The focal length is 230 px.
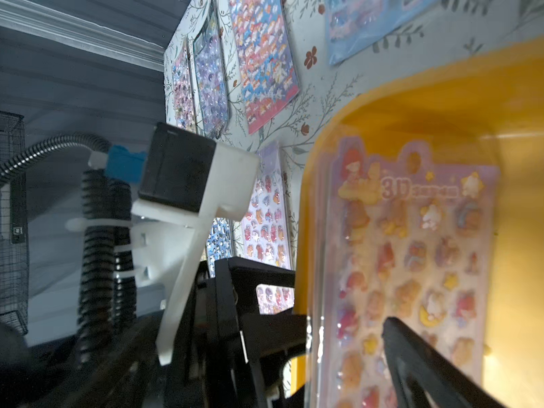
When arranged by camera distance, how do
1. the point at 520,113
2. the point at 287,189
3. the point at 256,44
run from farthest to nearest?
the point at 256,44
the point at 287,189
the point at 520,113

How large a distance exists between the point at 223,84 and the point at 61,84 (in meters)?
0.48

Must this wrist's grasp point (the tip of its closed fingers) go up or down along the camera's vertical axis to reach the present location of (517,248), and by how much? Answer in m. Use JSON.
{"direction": "up", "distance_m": 0.029}

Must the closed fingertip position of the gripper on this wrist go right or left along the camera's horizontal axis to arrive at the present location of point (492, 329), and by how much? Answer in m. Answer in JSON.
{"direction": "right", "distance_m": 0.115}

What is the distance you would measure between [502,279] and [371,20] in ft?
0.57

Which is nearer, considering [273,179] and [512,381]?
[512,381]

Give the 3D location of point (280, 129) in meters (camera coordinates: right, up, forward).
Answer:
(0.009, 0.077, 0.251)

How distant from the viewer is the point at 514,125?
10.7 cm

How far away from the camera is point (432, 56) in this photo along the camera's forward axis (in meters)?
0.14

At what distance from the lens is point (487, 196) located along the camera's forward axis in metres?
0.12

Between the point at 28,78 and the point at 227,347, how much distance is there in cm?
73.2

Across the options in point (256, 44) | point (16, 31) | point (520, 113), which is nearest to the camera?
point (520, 113)

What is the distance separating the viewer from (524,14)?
109 millimetres

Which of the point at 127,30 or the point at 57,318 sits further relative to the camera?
the point at 127,30

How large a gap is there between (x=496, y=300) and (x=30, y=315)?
769 mm

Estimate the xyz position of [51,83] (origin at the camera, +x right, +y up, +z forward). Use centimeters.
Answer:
(-51.3, 26.2, 52.6)

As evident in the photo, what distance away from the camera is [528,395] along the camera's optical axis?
0.11 meters

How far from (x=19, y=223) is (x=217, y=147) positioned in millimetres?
535

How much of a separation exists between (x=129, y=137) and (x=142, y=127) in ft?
0.14

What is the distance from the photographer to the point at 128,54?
60.8 cm

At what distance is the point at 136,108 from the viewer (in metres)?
0.63

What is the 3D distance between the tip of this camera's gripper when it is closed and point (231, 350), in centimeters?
2.3

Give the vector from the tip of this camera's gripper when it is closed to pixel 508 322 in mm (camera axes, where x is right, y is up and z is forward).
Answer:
(118, -6, 20)

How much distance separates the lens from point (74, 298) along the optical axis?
54.7 cm

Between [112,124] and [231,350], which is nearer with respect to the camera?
[231,350]

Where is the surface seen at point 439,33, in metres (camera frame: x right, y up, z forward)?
(0.100, 0.096, 0.136)

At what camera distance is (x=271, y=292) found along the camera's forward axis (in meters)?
0.27
